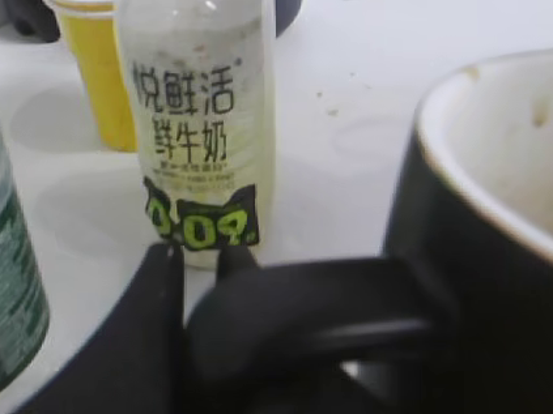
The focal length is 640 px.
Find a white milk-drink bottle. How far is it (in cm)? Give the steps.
Location: (198, 63)
Opposite edges: (119, 58), (272, 46)
Size in the image = √((272 - 119)² + (58 - 46)²) = 153 px
Actual size ≈ 5.0 cm
Distance = focal length · actual size / size in the image = 640 · 5.0 / 153 = 20.9 cm
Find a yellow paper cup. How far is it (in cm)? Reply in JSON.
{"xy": [100, 35], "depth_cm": 28.2}
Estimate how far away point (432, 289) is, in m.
0.07
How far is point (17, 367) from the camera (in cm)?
18.3
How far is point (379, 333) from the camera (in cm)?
6.5
